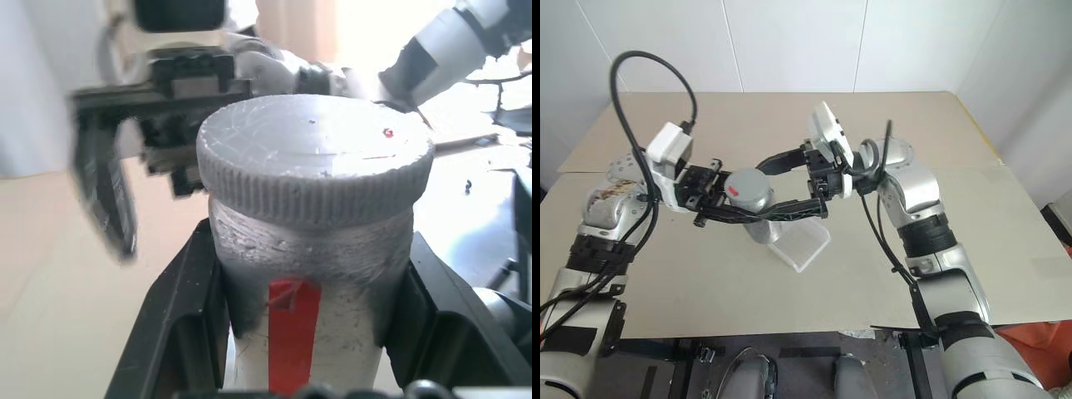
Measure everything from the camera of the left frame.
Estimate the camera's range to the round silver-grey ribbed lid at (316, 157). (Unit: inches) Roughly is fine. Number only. 2
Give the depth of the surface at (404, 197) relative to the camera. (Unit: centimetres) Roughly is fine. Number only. 6
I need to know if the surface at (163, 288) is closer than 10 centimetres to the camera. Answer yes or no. Yes.
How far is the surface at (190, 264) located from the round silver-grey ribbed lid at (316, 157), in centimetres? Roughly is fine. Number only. 3
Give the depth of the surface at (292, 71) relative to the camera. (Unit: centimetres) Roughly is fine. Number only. 27
